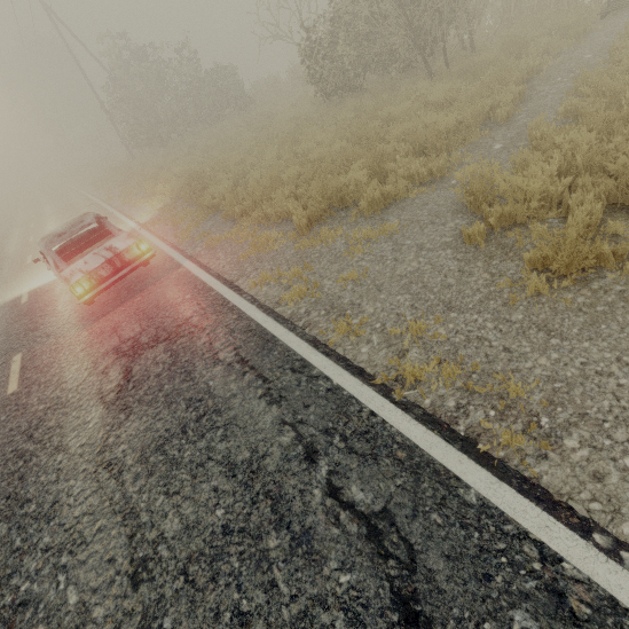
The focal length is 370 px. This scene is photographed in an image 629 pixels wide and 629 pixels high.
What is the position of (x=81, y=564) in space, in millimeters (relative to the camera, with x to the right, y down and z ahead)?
(-1979, 2124, 3146)

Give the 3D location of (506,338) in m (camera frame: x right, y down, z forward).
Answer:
(1.88, 0.23, 3.58)

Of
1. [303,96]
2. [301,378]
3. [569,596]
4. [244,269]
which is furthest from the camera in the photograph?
[303,96]

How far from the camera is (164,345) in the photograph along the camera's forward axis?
5.48 metres

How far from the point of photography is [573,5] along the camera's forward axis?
12.9 metres

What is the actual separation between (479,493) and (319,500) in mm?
1162

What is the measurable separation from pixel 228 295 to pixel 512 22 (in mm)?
15893

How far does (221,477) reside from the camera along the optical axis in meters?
3.32

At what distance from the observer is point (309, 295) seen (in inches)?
214

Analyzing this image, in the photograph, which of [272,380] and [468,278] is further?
[468,278]

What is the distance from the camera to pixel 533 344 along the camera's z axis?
342cm

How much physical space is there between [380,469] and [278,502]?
0.86 m

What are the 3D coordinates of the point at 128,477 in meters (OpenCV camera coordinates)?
(-1.87, 1.63, 3.71)

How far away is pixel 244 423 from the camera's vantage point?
3.73m

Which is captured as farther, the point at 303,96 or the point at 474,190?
the point at 303,96

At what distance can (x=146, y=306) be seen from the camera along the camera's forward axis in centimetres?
682

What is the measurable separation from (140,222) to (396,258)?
10.8 meters

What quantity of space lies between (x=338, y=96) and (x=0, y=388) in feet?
48.2

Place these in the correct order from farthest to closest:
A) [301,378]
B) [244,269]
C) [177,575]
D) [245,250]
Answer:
[245,250] → [244,269] → [301,378] → [177,575]

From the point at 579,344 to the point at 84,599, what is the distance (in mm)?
4605

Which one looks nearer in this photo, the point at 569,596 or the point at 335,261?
the point at 569,596
